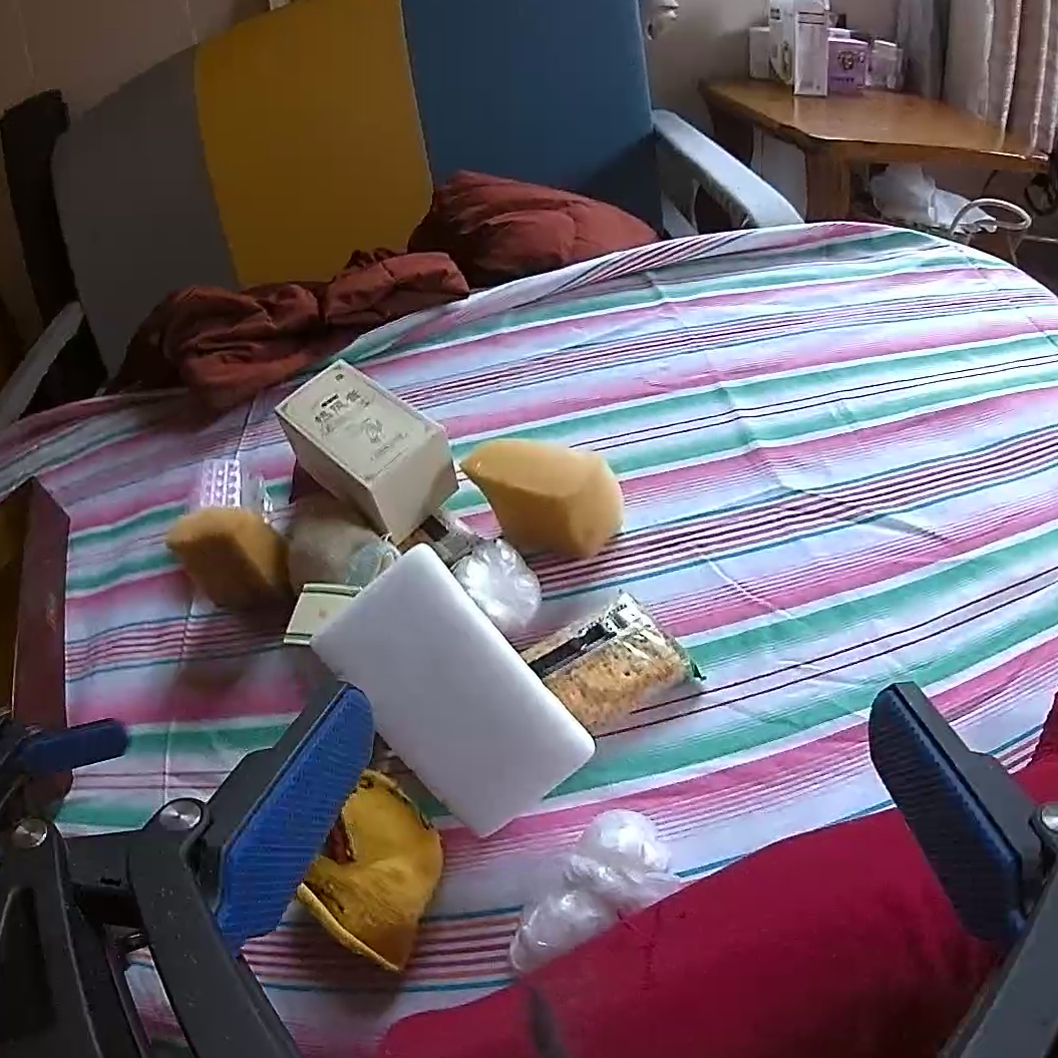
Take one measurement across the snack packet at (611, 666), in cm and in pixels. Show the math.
Physical size ≈ 4.5 cm
Endpoints: (586, 623), (636, 709)
Apparent size = √((636 - 586)² + (709 - 623)²) = 99 px
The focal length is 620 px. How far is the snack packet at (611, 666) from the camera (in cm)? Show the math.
Depth = focal length × physical size / apparent size = 620 × 4.5 / 99 = 28.2 cm
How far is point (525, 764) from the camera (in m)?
0.203
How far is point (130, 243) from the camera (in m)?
0.774
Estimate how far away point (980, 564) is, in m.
0.301
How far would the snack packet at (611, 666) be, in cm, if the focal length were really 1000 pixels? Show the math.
Depth = focal length × physical size / apparent size = 1000 × 4.5 / 99 = 45.5 cm
